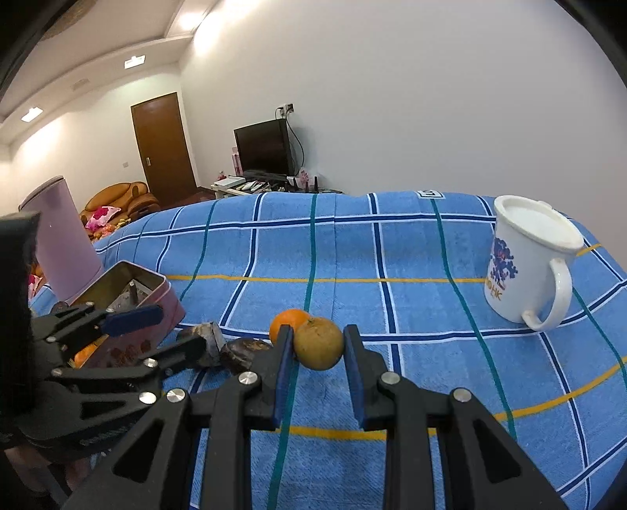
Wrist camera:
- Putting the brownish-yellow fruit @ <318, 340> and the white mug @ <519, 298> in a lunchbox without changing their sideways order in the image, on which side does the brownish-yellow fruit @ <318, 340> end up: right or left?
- Left
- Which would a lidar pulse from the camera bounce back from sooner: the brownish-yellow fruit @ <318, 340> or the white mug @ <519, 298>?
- The brownish-yellow fruit
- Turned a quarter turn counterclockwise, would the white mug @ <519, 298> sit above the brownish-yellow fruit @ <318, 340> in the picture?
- Yes
